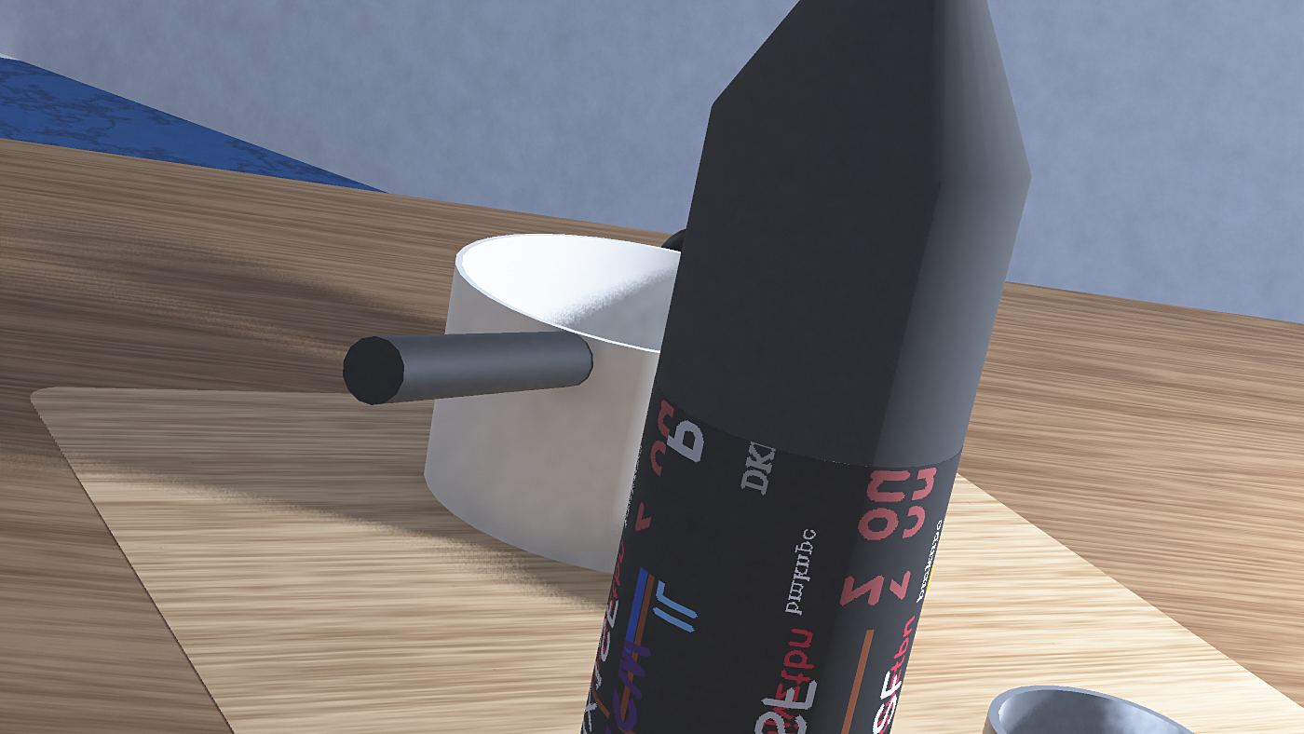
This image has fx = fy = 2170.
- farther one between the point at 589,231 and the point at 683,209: The point at 683,209
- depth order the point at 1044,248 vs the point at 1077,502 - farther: The point at 1044,248
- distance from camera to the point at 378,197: 1.38 m
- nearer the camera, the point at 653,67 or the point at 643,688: The point at 643,688
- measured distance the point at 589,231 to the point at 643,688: 0.83 m
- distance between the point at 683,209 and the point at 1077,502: 3.14 m
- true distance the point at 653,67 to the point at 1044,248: 0.86 m
